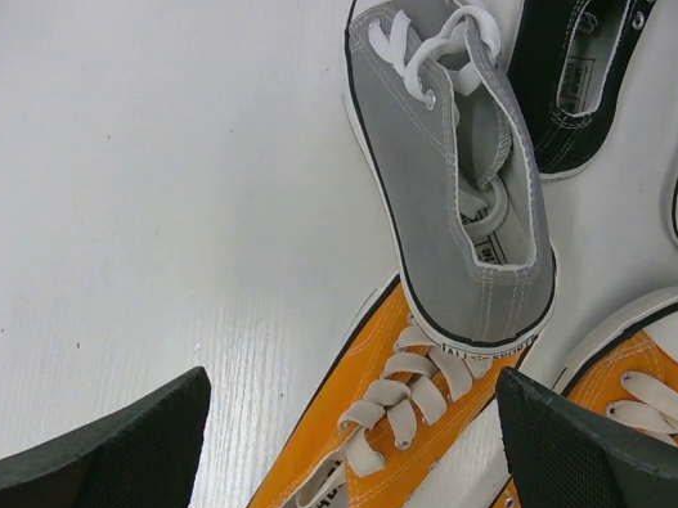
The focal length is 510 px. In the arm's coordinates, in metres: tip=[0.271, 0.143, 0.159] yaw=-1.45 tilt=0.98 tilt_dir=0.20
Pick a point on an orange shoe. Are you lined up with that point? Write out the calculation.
Orange shoe: at (372, 435)
Going straight down, the gripper lands at: (375, 374)
Error right in the image: about -0.001 m
Error up in the image: about -0.027 m
Image right, in the arm's axes = (cos(yaw), sin(yaw)) = (cos(-1.45), sin(-1.45)) = (0.121, -0.993)
Image up, in the arm's axes = (-sin(yaw), cos(yaw)) = (0.993, 0.121)
Move = error right * image right + error up * image up = -0.001 * (0.121, -0.993) + (-0.027) * (0.993, 0.121) = (-0.027, -0.002) m
New position = tip + move = (0.271, 0.143) + (-0.027, -0.002) = (0.244, 0.141) m
Distance to move = sqrt((-0.027)^2 + (-0.002)^2) = 0.027 m
Lined up (within 0.02 m)? 0.027 >= 0.02, so no
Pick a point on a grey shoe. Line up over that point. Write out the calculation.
Grey shoe: at (438, 121)
Going straight down, the gripper lands at: (375, 374)
Error right in the image: about 0.030 m
Error up in the image: about 0.110 m
Image right, in the arm's axes = (cos(yaw), sin(yaw)) = (cos(-1.45), sin(-1.45)) = (0.121, -0.993)
Image up, in the arm's axes = (-sin(yaw), cos(yaw)) = (0.993, 0.121)
Move = error right * image right + error up * image up = 0.030 * (0.121, -0.993) + 0.110 * (0.993, 0.121) = (0.113, -0.016) m
New position = tip + move = (0.271, 0.143) + (0.113, -0.016) = (0.384, 0.127) m
Distance to move = sqrt(0.113^2 + (-0.016)^2) = 0.114 m
Lined up already (within 0.02 m)? 0.114 >= 0.02, so no
